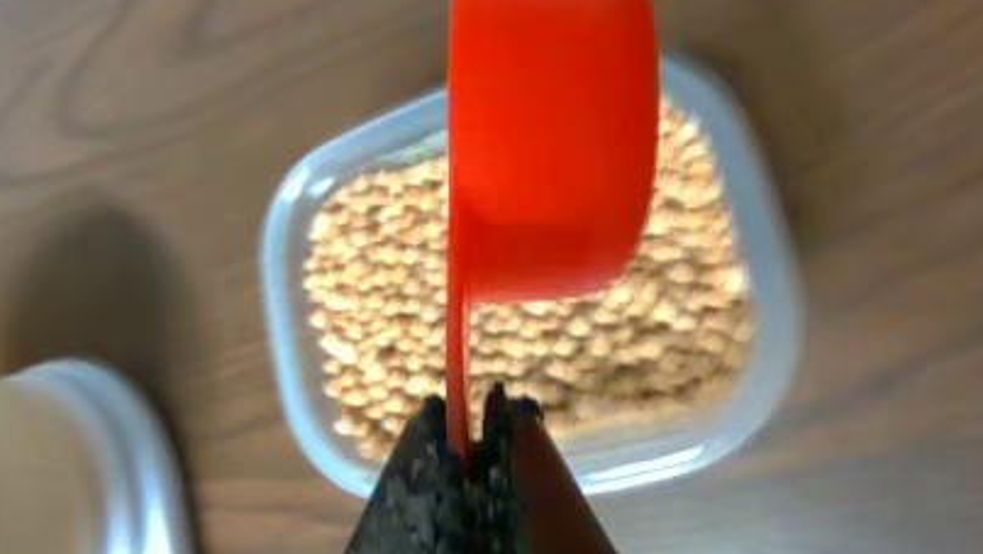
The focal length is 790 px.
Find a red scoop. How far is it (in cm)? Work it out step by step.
Position in the image: (552, 45)
Edges: (451, 185), (651, 187)
Apparent size = √((651 − 451)² + (187 − 185)²) = 200 px
True size ≈ 2.8 cm
Distance from the camera = focal length × true size ÷ apparent size = 790 × 2.8 ÷ 200 = 11.1 cm
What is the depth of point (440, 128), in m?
0.24
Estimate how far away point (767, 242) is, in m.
0.19
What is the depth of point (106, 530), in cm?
34.8
